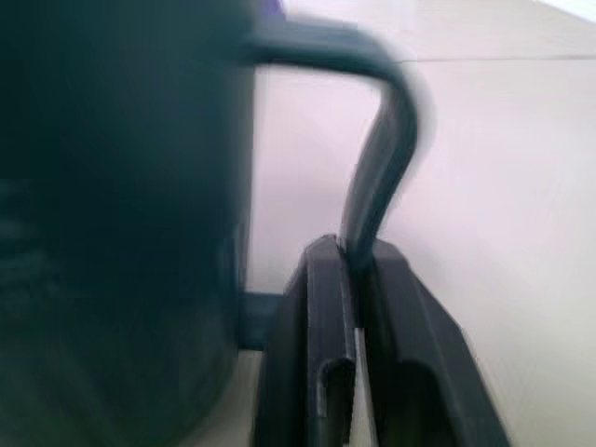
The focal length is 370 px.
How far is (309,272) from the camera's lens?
0.071 metres

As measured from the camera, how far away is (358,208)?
71mm

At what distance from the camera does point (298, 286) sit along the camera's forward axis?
70mm

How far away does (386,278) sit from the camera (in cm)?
6.8

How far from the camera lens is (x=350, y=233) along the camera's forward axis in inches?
2.94

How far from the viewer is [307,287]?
68mm

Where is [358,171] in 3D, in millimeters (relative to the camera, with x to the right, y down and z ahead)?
(13, -10, 72)

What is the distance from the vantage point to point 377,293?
66 millimetres

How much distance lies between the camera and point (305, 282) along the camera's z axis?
7.0 centimetres

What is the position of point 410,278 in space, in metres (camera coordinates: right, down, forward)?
(0.022, 0.010, 0.068)

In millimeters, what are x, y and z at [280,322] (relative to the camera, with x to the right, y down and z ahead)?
(-2, 17, 64)

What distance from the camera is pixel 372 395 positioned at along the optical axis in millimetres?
65
